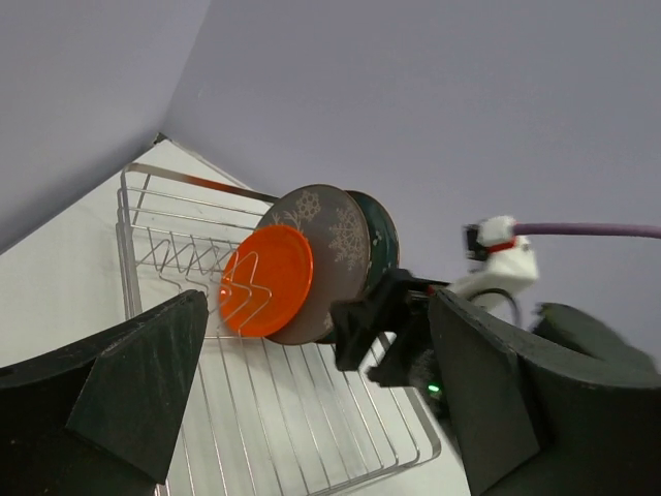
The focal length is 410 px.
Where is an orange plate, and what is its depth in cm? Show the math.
Pixel: (272, 260)
Opposite edges: (240, 334), (293, 227)
Size in the image = sqrt((293 - 240)^2 + (334 - 227)^2) = 119 px
Physical size ≈ 14.9 cm
Depth = focal length * physical size / size in the image = 410 * 14.9 / 119 = 51.3 cm
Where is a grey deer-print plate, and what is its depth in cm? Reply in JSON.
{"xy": [320, 211], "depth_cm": 53.3}
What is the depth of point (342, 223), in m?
0.505
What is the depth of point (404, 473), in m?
0.537
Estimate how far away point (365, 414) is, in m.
0.564
